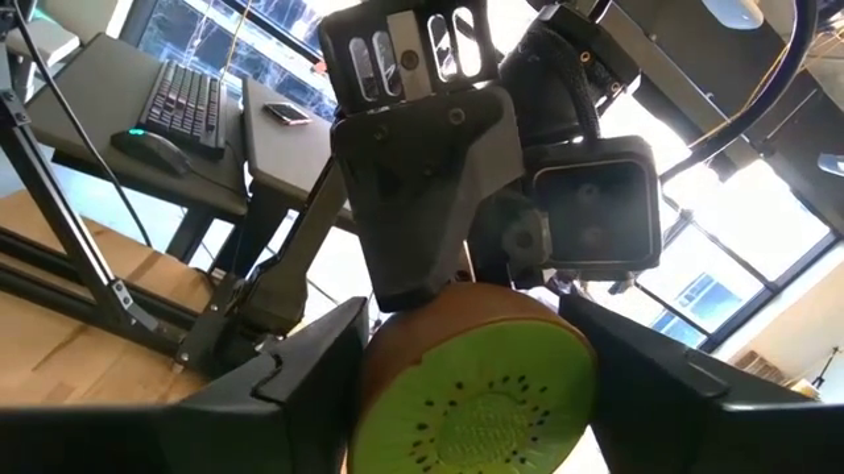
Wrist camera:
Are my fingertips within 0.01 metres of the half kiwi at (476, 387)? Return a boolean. false
